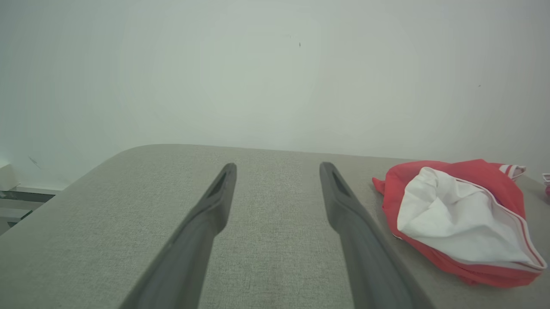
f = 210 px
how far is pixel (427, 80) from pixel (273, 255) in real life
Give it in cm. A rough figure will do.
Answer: Somewhere around 68 centimetres.
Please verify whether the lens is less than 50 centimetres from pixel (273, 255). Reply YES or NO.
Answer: YES
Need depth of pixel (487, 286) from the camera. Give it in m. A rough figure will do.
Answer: 0.22 metres.
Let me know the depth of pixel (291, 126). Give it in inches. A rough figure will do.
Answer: 25 inches.
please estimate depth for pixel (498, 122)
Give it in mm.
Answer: Approximately 652 millimetres.
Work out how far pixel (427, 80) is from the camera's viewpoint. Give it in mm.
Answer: Looks like 595 millimetres.
